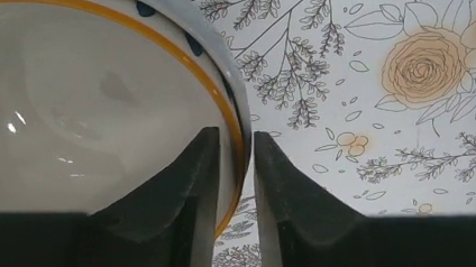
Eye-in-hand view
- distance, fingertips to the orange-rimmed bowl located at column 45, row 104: 3.3 inches.
